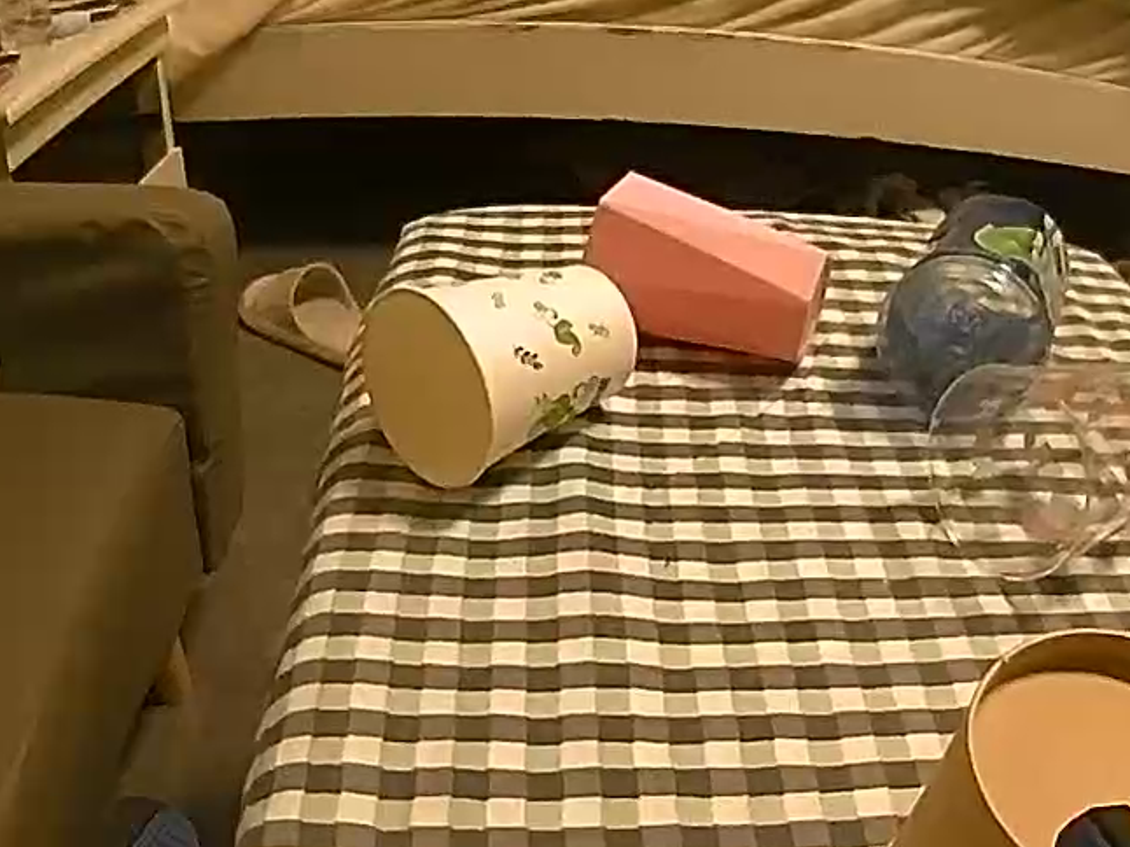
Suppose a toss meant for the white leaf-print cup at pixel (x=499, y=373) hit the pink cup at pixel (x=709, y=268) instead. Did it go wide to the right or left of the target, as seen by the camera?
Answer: right
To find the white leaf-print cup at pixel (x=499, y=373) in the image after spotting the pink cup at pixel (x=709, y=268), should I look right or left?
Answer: left
